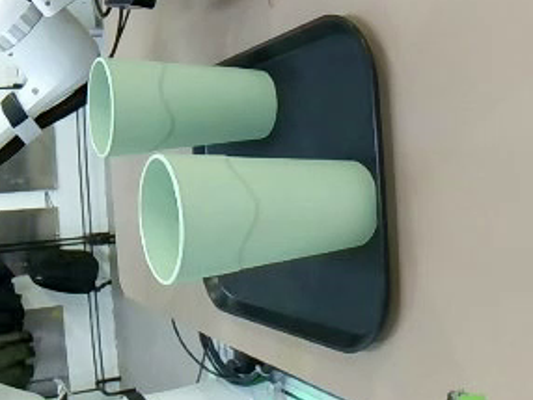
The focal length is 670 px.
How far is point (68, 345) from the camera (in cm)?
415.3
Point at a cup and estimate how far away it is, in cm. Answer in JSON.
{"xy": [215, 213], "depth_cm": 41.6}
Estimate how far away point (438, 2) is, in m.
0.411
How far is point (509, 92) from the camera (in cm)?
36.6
